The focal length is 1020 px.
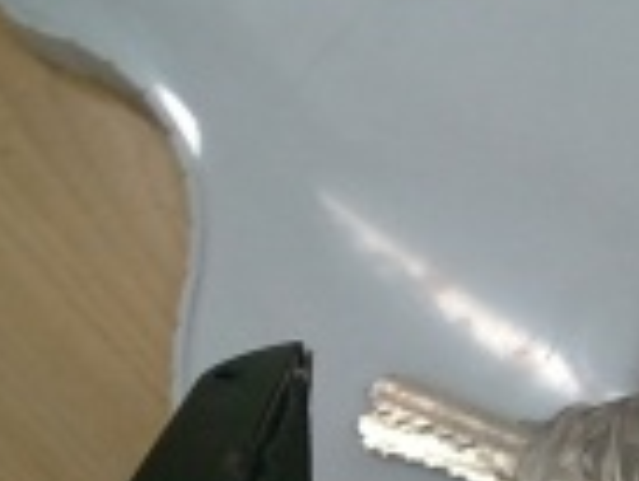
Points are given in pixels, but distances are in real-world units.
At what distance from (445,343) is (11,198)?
4.02 inches

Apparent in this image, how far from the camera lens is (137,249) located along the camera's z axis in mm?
220

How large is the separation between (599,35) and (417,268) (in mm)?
60

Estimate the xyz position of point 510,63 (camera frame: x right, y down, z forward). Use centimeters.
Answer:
(3.9, -3.5, 20.6)

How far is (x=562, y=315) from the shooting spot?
0.614 feet

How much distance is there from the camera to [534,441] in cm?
17.9

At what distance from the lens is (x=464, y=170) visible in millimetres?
201

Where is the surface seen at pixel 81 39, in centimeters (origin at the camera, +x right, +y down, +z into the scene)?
(-4.8, -4.1, 22.6)

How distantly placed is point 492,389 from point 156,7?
0.108 m

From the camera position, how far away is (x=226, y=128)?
0.697ft

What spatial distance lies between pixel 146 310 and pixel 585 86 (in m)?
0.100

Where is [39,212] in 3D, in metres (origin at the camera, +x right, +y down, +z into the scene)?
(-0.059, -0.005, 0.229)

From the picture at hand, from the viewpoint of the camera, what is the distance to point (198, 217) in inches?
8.03

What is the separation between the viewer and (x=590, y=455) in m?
0.175

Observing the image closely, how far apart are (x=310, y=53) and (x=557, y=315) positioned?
0.074 meters

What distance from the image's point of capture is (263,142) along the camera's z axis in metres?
0.210

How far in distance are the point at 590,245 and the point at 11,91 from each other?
133 mm

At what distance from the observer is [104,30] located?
22.6 centimetres
